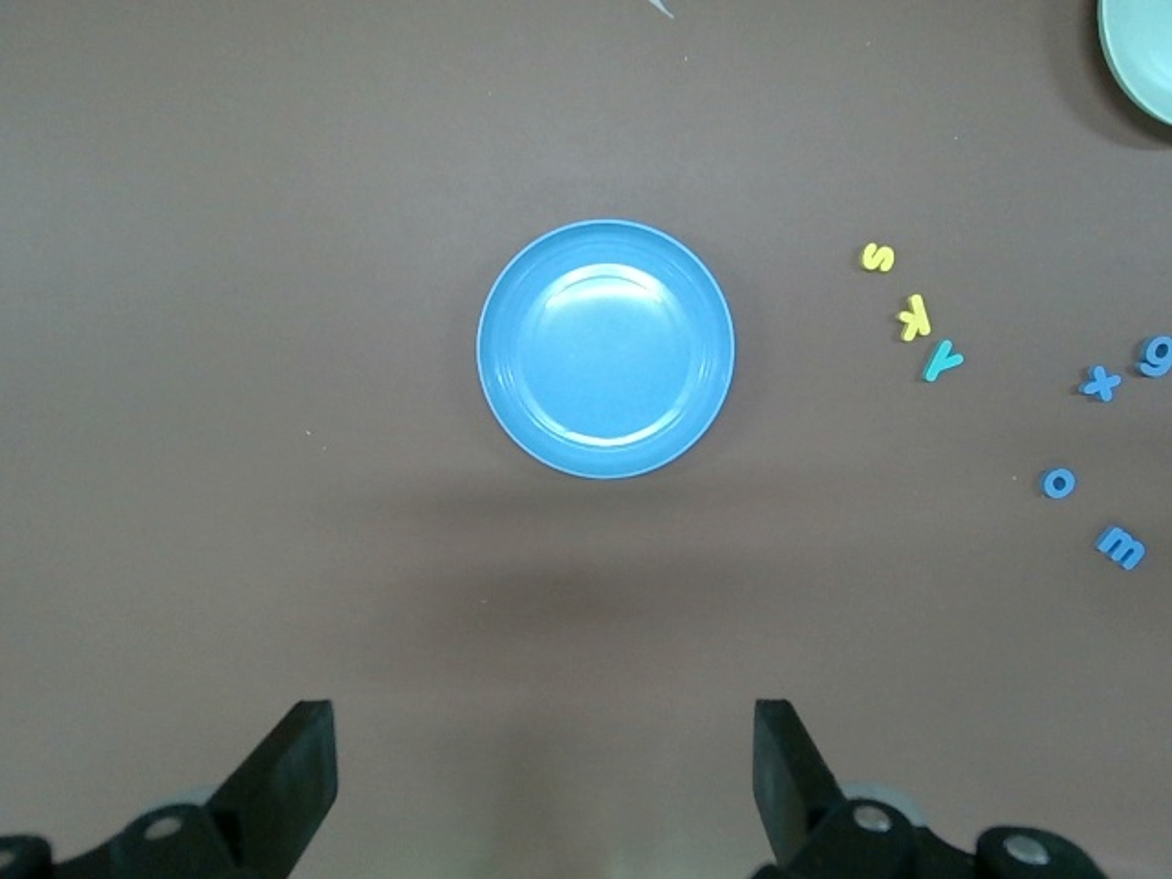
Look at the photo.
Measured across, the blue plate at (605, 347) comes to 19.5 centimeters.
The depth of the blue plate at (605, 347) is 55.9 centimeters.
